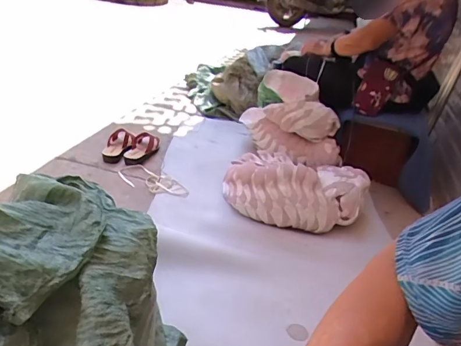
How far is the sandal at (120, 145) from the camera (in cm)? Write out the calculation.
Opposite edges: (125, 129), (108, 163)
Actual span ≈ 14.9 cm
Span in pixels = sqrt((125 - 108)^2 + (163 - 129)^2) = 38 px
Focal length ≈ 390 px
Distance from the camera = focal length * actual span / span in pixels = 390 * 14.9 / 38 = 152.9 cm
